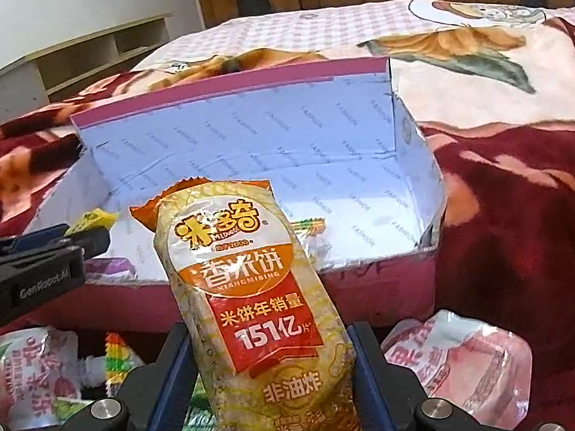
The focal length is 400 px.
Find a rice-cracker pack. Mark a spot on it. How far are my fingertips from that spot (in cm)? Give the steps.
Where the fingertips would meet: pixel (278, 340), depth ≈ 12.9 cm
Rice-cracker pack: pixel (257, 313), depth ≈ 10.6 cm
Forward = object depth − fingertip depth = 10.6 − 12.9 = -2.3 cm
Right of the fingertips ≈ -0.6 cm
Down from the fingertips ≈ -1.4 cm
Straight-line distance = √(forward² + right² + down²) = √((-2.3)² + (-0.6)² + (-1.4)²) = 2.8 cm
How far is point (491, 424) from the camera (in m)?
0.120
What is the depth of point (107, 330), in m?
0.234
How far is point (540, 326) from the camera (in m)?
0.163
